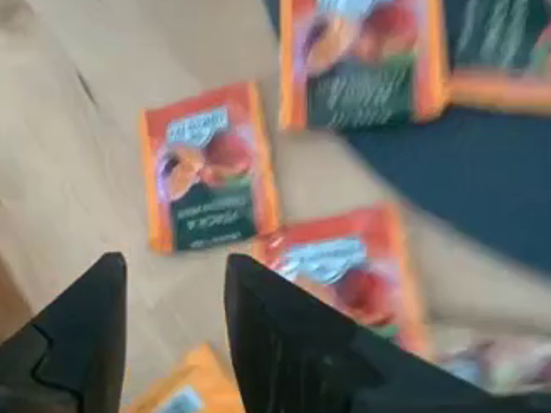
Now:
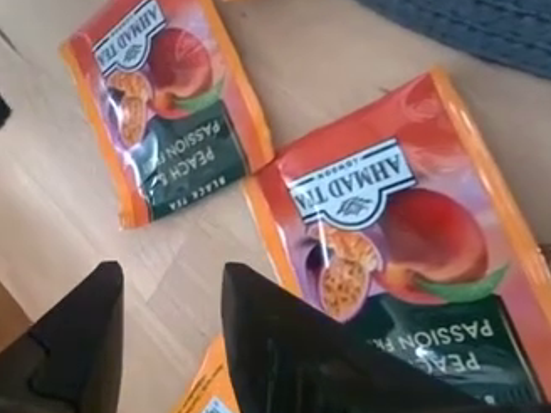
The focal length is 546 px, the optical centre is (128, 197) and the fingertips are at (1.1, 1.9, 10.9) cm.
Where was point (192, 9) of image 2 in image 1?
[249, 124]
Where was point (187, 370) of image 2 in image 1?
[165, 367]
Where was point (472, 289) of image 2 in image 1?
[384, 329]
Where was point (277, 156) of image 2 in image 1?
[280, 229]
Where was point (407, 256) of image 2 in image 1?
[351, 304]
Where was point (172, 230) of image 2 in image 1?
[186, 261]
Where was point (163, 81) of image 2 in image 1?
[214, 161]
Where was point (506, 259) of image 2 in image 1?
[405, 317]
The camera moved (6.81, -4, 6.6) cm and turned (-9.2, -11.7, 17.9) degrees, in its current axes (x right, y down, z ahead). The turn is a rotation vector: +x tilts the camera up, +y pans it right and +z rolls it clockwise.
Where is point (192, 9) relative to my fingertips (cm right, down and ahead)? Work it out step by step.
Match in image 1: (249, 124)
Lens distortion: small
Without the rotation = (249, 124) rotated by (9.2, 11.7, -17.9) degrees = (333, -32)
Parallax in x = 333 - 192 = 141 px
Pixels from centre = 333 - 128 = 205 px
Depth = (focal length * move right - pixels from centre * move ahead) / parallax = (546 * 6.81 - 205 * 6.6) / 141 = (3718.26 - 1353) / 141 = 2365.26 / 141 = 16.8 cm
Right of the camera = (x - centre x) * depth / focal length = (192 - 128) * 16.8 / 546 = 2.0 cm
Down from the camera = (y - centre y) * depth / focal length = (9 - 197) * 16.8 / 546 = -5.8 cm
Offset = (right, down, depth) - fingertips = (2.0, -5.8, 16.8) - (1.1, 1.9, 10.9) = (0.9, -7.7, 5.9) cm
Would the fingertips close on that exact spot? no
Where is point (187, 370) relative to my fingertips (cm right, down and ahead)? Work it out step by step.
Match in image 1: (165, 367)
Lens distortion: small
Without the rotation = (165, 367) rotated by (9.2, 11.7, -17.9) degrees = (314, 244)
Parallax in x = 314 - 187 = 127 px
Pixels from centre = 314 - 128 = 186 px
Depth = (focal length * move right - pixels from centre * move ahead) / parallax = (546 * 6.81 - 186 * 6.6) / 127 = (3718.26 - 1227.6) / 127 = 2490.66 / 127 = 19.6 cm
Right of the camera = (x - centre x) * depth / focal length = (187 - 128) * 19.6 / 546 = 2.1 cm
Down from the camera = (y - centre y) * depth / focal length = (370 - 197) * 19.6 / 546 = 6.2 cm
Offset = (right, down, depth) - fingertips = (2.1, 6.2, 19.6) - (1.1, 1.9, 10.9) = (1.0, 4.3, 8.7) cm
Would the fingertips close on that exact spot? no
